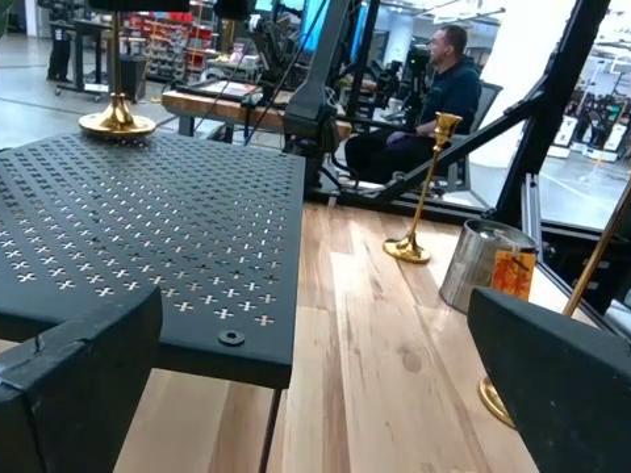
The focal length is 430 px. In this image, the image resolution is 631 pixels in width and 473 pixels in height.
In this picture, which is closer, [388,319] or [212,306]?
[212,306]

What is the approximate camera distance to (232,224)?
246mm

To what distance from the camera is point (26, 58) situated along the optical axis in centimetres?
407.5

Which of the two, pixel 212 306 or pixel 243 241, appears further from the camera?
pixel 243 241

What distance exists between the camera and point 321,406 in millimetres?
315

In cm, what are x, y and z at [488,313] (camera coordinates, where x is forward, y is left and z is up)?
(10.2, -4.0, -1.8)

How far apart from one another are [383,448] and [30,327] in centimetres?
24.0

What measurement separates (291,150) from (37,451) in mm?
700

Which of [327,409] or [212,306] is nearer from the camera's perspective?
[212,306]

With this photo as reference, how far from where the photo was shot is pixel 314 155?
2.370ft

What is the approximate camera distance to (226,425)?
0.28 metres

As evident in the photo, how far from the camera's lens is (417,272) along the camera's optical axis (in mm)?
570

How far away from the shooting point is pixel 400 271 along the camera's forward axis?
0.56 metres

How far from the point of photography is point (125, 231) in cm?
21.1

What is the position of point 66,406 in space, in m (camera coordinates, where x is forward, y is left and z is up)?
(0.064, 0.040, -0.027)

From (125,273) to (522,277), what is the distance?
0.40 meters

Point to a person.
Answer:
(450, 92)

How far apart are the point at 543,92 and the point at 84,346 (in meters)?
0.79
